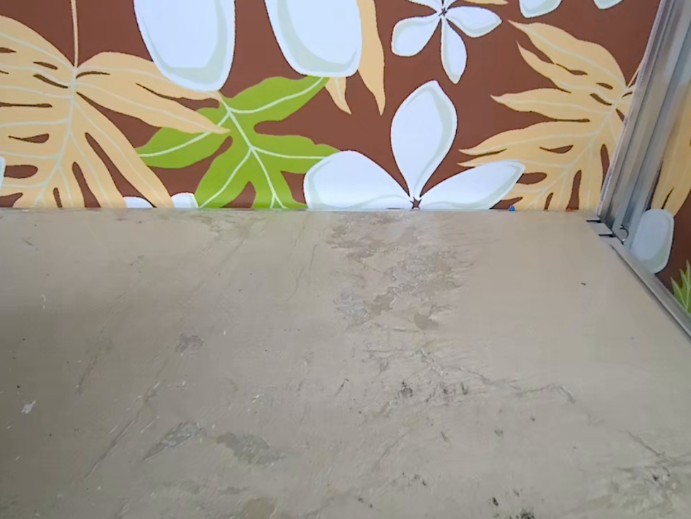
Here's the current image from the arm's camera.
**Question:** Give the 3D distance separating point <61, 421> and point <400, 439>. (in mm)
**Answer:** Somewhere around 180 mm.

**Question:** Give the 3D distance separating point <469, 448> and point <2, 466>. (in mm)
**Answer:** Somewhere around 230 mm.

**Question:** Give the 3D distance separating point <138, 165> and point <486, 15>. (in mm)
**Answer:** Somewhere around 350 mm.

**Question:** What's the depth of point <2, 466> in this frame? (in mm)
**Answer:** Maybe 242 mm.

**Question:** From the camera's point of view, is point <138, 165> or point <539, 466> farther away?
**Answer:** That's point <138, 165>.

